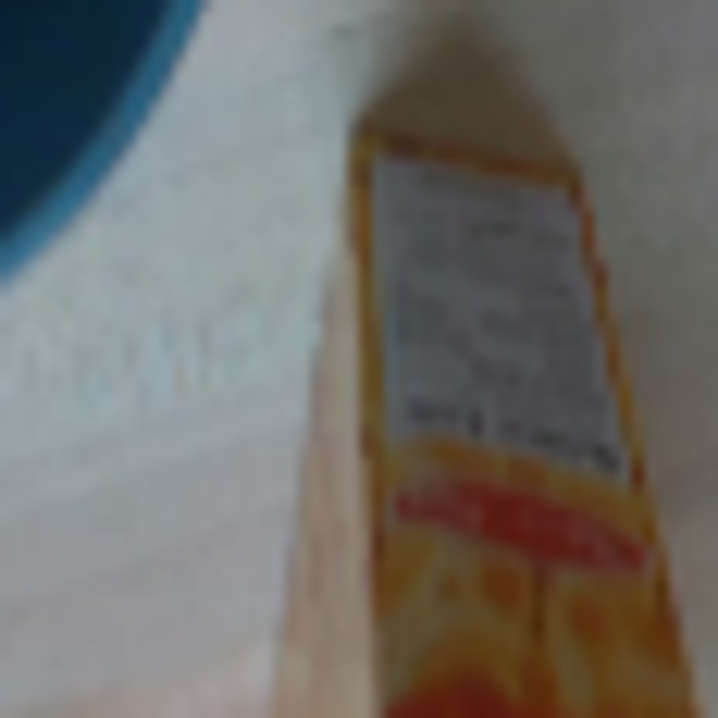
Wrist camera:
Please determine whether the point at (414,216) is closer to the camera than the snack bag near (538,637). Write 1 for yes and 0 for no.

0

distance from camera to the point at (92,377)?

0.210 meters.

Which is further off, the point at (142,253) or the point at (538,699)?

The point at (142,253).

